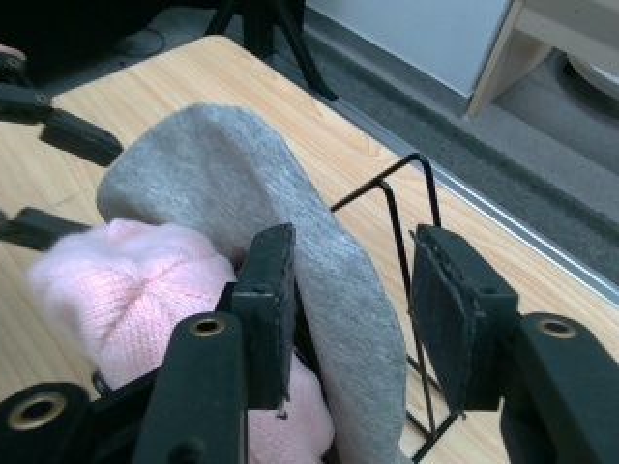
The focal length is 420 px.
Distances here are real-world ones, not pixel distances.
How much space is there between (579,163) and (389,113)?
0.62m

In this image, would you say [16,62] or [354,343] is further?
[16,62]

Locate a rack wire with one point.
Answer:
[397, 229]

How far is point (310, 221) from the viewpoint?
0.469 ft

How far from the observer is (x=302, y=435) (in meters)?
0.14

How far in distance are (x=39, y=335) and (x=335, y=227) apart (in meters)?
0.28

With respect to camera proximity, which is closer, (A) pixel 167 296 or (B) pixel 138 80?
(A) pixel 167 296

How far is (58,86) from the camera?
1.50 meters

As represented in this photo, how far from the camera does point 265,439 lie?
12.7 centimetres

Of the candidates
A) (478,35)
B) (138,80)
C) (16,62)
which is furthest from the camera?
(478,35)

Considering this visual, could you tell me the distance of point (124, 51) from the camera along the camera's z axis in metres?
1.58

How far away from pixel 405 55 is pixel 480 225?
1236 mm

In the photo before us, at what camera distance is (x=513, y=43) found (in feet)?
4.13

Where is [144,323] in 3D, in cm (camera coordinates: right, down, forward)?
(-4.6, 2.5, 11.7)

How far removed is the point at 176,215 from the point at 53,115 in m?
0.11

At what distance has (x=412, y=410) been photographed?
0.963 ft

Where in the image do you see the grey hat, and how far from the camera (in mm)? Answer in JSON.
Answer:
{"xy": [219, 165], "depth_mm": 165}

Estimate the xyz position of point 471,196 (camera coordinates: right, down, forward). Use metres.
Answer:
(0.466, -0.103, 1.203)

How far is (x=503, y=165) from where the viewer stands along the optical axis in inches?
50.74
